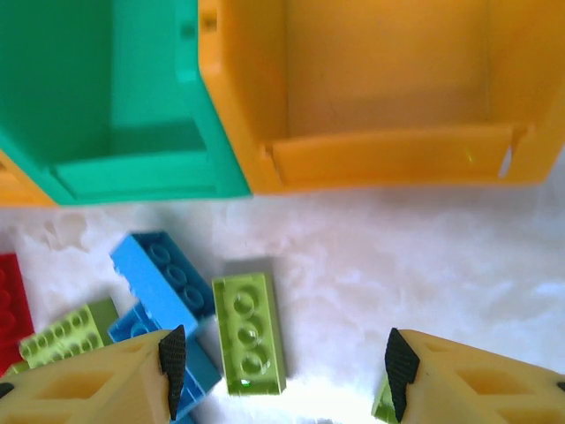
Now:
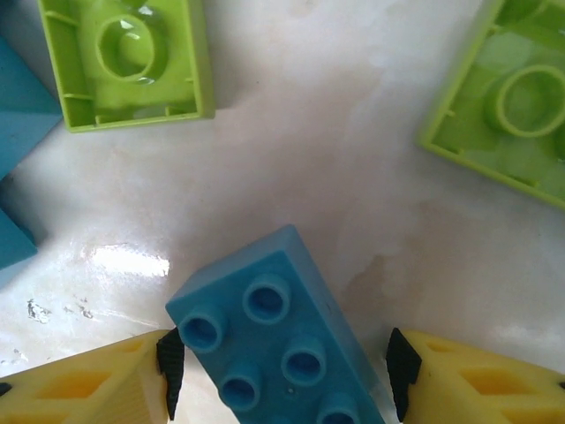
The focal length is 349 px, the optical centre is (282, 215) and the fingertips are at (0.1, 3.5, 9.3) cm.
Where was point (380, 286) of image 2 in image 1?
out of view
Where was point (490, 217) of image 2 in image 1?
out of view
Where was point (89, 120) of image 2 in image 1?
[236, 390]
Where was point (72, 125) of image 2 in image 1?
[229, 391]
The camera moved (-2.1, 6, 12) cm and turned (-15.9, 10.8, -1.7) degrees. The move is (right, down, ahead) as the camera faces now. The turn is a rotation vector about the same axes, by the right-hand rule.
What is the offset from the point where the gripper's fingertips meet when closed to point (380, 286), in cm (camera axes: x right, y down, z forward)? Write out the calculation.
Same point in image 1: out of view, so can't triangulate
Depth by eye ≈ 9.1 cm
Right of the camera = (x - centre x) · depth / focal length = (380 - 282) · 9.1 / 349 = 2.6 cm
Down from the camera = (y - centre y) · depth / focal length = (286 - 215) · 9.1 / 349 = 1.9 cm
From the fingertips = (right, down, depth) - fingertips = (2.6, 1.9, 9.1) - (0.1, 3.5, 9.3) = (2.5, -1.6, -0.2) cm
Is that point where the fingertips would close? maybe
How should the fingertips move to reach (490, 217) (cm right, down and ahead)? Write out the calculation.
Same point in image 1: out of view, so can't triangulate
Depth by eye ≈ 8.3 cm
Right of the camera = (x - centre x) · depth / focal length = (490 - 282) · 8.3 / 349 = 4.9 cm
Down from the camera = (y - centre y) · depth / focal length = (217 - 215) · 8.3 / 349 = 0.0 cm
From the fingertips = (right, down, depth) - fingertips = (4.9, 0.0, 8.3) - (0.1, 3.5, 9.3) = (4.8, -3.5, -1.0) cm
Is that point where the fingertips would close? no
